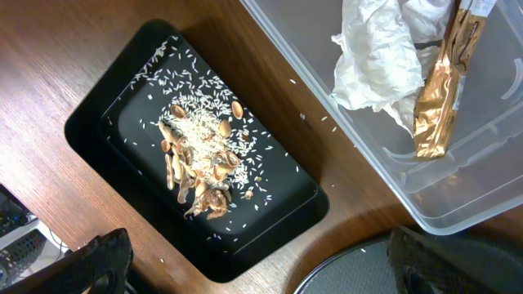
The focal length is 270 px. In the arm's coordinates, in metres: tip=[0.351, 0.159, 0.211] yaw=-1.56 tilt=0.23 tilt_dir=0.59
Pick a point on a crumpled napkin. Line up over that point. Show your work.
Crumpled napkin: pixel (376, 56)
Going straight down, the gripper lands at: (286, 127)
Gap right in the picture: about 0.078 m
Gap up in the picture: about 0.074 m
Picture right, in the arm's axes = (cos(yaw), sin(yaw)) = (cos(-1.56), sin(-1.56)) = (0.011, -1.000)
Picture up, in the arm's axes = (-sin(yaw), cos(yaw)) = (1.000, 0.011)
Move = gap right * picture right + gap up * picture up = 0.078 * (0.011, -1.000) + 0.074 * (1.000, 0.011) = (0.075, -0.077) m
Target = tip + move = (0.351, 0.159) + (0.075, -0.077) = (0.426, 0.082) m
Distance to move = sqrt(0.075^2 + (-0.077)^2) = 0.107 m
Already lined up (within 0.02 m)? 0.107 >= 0.02, so no
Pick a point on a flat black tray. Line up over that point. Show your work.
Flat black tray: pixel (90, 122)
Going straight down, the gripper lands at: (286, 127)
Gap right in the picture: about -0.240 m
Gap up in the picture: about 0.000 m
Picture right, in the arm's axes = (cos(yaw), sin(yaw)) = (cos(-1.56), sin(-1.56)) = (0.011, -1.000)
Picture up, in the arm's axes = (-sin(yaw), cos(yaw)) = (1.000, 0.011)
Move = gap right * picture right + gap up * picture up = -0.240 * (0.011, -1.000) + 0.000 * (1.000, 0.011) = (-0.003, 0.240) m
Target = tip + move = (0.351, 0.159) + (-0.003, 0.240) = (0.348, 0.399) m
Distance to move = sqrt((-0.003)^2 + 0.240^2) = 0.240 m
Already lined up (within 0.02 m)? 0.240 >= 0.02, so no
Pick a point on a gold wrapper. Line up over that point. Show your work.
Gold wrapper: pixel (438, 97)
Going straight down, the gripper lands at: (286, 127)
Gap right in the picture: about 0.138 m
Gap up in the picture: about 0.041 m
Picture right, in the arm's axes = (cos(yaw), sin(yaw)) = (cos(-1.56), sin(-1.56)) = (0.011, -1.000)
Picture up, in the arm's axes = (-sin(yaw), cos(yaw)) = (1.000, 0.011)
Move = gap right * picture right + gap up * picture up = 0.138 * (0.011, -1.000) + 0.041 * (1.000, 0.011) = (0.043, -0.138) m
Target = tip + move = (0.351, 0.159) + (0.043, -0.138) = (0.394, 0.021) m
Distance to move = sqrt(0.043^2 + (-0.138)^2) = 0.145 m
Already lined up (within 0.02 m)? 0.145 >= 0.02, so no
